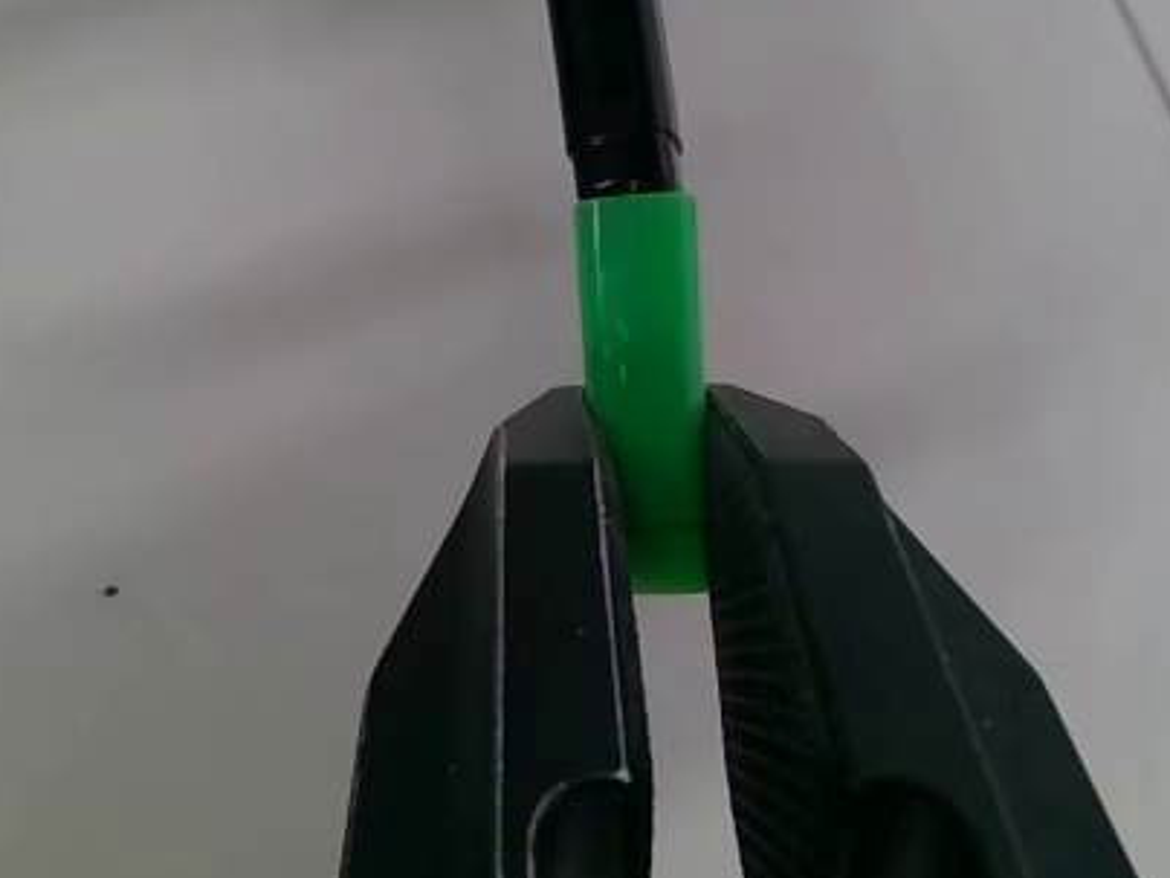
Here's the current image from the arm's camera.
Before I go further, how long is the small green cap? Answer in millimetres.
33 mm
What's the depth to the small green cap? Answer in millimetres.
95 mm
